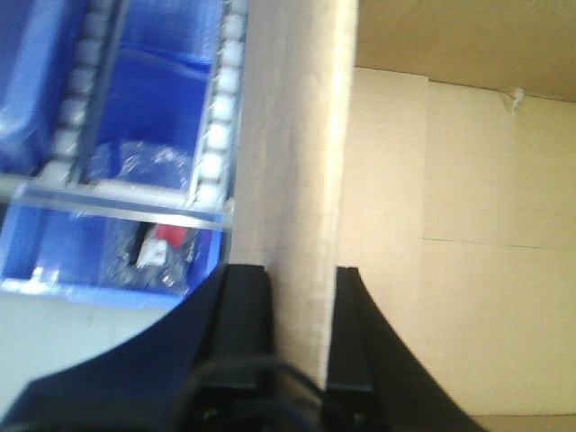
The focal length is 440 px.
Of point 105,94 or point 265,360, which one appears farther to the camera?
point 105,94

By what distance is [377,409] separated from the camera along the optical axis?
0.068 m

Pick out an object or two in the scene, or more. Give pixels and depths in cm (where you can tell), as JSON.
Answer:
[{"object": "shelf", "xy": [220, 108], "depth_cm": 48.4}, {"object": "clear bag", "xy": [153, 238]}, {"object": "blue bin", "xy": [54, 261]}]

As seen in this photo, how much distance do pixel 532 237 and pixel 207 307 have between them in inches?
13.67

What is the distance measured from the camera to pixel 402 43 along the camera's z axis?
30.1cm

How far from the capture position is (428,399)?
70 mm

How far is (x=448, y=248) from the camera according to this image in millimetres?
344

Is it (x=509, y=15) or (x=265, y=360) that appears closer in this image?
(x=265, y=360)

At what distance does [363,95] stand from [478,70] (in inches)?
3.42

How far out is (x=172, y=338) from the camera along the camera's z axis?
8.1cm

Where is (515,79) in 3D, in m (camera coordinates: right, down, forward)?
(0.183, -0.089, 0.346)

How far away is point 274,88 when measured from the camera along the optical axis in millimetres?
127

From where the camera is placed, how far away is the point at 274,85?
0.128m

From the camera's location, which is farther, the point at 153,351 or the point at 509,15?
the point at 509,15

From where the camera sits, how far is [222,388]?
0.072 meters

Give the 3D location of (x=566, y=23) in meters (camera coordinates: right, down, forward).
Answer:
(0.169, -0.101, 0.263)

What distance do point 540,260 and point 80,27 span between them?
0.501m
